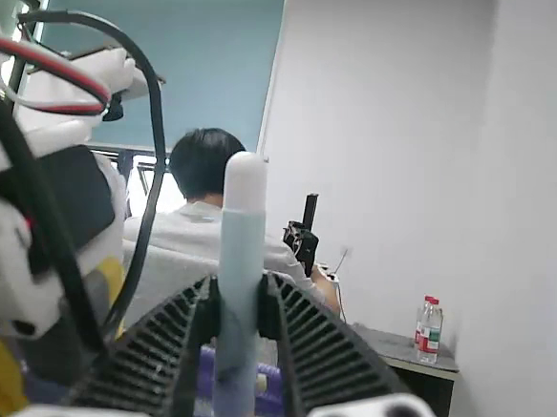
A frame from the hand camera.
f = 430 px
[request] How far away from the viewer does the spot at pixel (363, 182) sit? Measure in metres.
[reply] 1.876 metres.
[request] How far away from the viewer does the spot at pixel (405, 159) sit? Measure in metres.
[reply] 1.837 metres.
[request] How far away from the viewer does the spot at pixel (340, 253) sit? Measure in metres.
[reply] 1.865 metres.
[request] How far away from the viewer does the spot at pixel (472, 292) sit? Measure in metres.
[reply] 1.619 metres.
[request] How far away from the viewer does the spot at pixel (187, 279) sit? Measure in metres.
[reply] 0.665 metres.
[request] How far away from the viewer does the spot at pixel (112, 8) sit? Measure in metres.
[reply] 2.423 metres.
